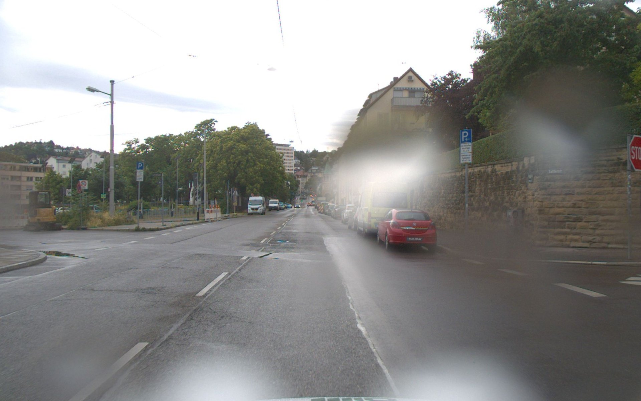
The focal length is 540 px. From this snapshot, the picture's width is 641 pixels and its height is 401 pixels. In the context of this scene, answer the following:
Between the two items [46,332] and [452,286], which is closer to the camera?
[46,332]

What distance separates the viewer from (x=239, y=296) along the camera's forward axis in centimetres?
881

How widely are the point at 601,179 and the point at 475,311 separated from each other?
11393mm

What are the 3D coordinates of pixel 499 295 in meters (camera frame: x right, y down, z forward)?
(2.80, 1.52, 8.69)

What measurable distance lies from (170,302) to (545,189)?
44.1 feet

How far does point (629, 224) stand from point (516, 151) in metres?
5.69

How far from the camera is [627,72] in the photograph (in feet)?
61.1

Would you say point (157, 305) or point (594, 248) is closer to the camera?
point (157, 305)

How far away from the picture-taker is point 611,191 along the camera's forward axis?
53.7 ft

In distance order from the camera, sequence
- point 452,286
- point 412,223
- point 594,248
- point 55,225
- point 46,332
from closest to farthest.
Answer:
point 46,332, point 452,286, point 594,248, point 412,223, point 55,225

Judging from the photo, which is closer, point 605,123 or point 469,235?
point 605,123

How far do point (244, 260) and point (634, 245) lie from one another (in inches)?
448

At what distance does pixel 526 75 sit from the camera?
1990cm

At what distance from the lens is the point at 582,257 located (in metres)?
14.5

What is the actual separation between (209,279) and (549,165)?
1223 cm

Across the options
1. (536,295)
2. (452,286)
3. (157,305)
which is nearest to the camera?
(157,305)

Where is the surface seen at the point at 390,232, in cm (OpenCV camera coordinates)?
(218, 114, 1825)

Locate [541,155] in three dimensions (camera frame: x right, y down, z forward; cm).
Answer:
(719, -132, 1802)

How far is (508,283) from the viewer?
33.3ft

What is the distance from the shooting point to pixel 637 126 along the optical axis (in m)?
16.3

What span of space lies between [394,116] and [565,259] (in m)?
55.3

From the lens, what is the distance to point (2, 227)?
1503 inches

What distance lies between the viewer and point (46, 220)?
3474 centimetres
